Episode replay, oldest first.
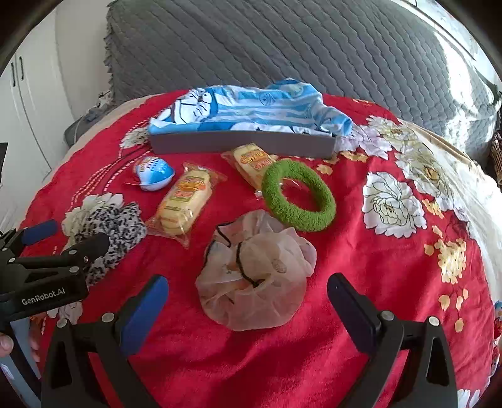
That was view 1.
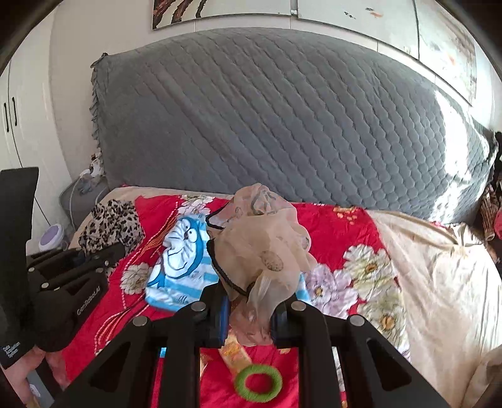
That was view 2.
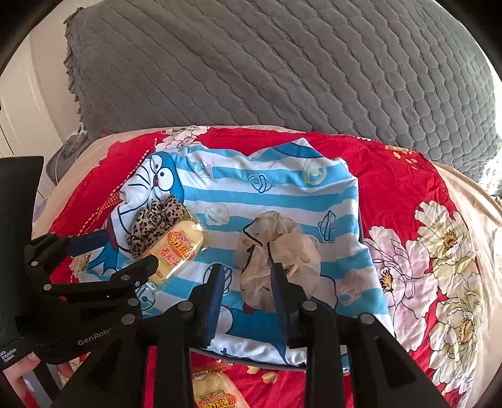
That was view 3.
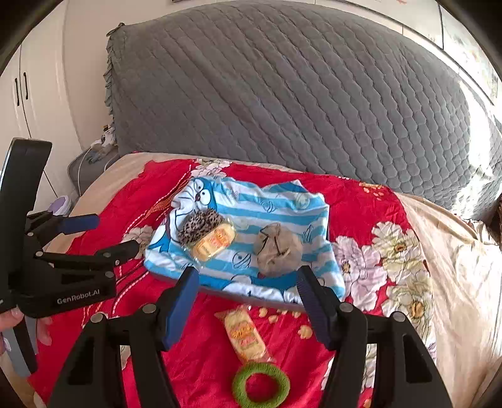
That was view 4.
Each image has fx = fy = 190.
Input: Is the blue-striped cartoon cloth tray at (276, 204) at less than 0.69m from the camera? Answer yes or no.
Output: Yes
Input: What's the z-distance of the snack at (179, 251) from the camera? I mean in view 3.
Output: 0.193m
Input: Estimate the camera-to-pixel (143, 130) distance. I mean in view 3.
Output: 0.448m
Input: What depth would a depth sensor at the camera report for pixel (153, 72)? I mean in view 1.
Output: 0.522m
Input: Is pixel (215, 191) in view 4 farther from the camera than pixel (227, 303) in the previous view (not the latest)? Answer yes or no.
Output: Yes
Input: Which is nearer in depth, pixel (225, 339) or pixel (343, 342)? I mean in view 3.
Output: Pixel (343, 342)
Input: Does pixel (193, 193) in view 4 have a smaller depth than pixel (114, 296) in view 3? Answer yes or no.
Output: No
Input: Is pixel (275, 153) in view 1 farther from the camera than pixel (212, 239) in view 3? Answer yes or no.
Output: Yes
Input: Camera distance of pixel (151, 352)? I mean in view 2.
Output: 0.053m
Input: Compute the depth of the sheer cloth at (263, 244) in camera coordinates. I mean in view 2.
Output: 0.083m
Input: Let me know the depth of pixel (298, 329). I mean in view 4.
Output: 0.254m
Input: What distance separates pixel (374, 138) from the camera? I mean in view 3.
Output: 0.386m
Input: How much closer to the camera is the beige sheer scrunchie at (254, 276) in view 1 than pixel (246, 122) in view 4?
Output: 0.422m
